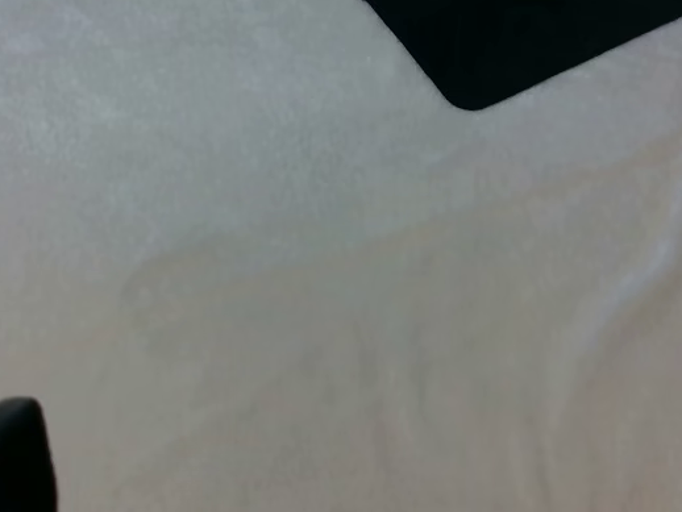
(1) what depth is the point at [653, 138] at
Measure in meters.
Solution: Around 0.437 m.
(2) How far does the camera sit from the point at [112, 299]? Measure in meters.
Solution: I'd estimate 0.384 m.
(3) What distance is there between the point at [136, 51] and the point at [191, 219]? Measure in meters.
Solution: Close to 0.122 m.
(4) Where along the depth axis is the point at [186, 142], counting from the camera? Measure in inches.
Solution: That's 17.0 in.
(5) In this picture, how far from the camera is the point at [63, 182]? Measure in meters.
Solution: It's 0.418 m away.
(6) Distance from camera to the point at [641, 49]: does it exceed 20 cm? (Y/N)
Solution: Y
